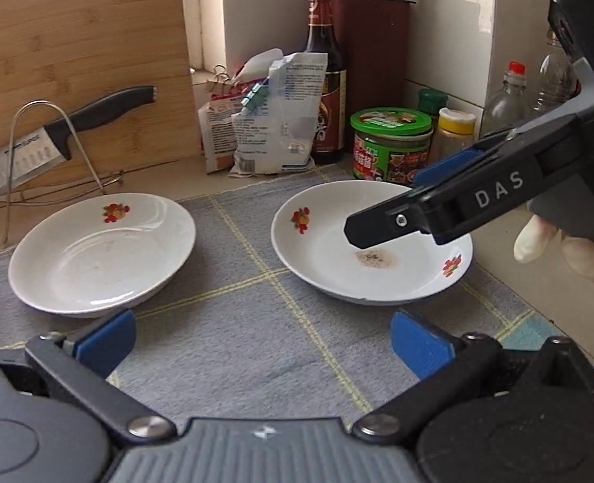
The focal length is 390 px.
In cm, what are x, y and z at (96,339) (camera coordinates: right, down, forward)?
(-5.9, 3.0, 10.4)

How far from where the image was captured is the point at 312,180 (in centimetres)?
48.6

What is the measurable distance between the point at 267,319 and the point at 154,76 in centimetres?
29.6

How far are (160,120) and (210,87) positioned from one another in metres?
0.107

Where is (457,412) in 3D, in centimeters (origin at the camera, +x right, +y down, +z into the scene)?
(3.1, 3.2, 6.5)

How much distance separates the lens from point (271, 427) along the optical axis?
6.3 centimetres

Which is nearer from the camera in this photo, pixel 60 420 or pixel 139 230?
pixel 60 420

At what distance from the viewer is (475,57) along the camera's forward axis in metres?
0.427

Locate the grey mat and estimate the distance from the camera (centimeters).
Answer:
[247,316], 30.3 centimeters

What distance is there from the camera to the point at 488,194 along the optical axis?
0.132 meters

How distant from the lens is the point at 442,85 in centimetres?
49.8

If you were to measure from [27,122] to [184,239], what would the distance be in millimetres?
232

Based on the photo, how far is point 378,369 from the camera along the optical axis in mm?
262

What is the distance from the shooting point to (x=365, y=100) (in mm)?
517

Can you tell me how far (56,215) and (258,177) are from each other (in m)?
0.255

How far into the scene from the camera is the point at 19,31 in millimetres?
316

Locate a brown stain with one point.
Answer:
(374,254)

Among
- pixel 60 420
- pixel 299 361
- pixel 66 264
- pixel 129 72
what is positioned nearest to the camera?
pixel 60 420

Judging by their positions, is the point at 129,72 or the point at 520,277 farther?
the point at 129,72
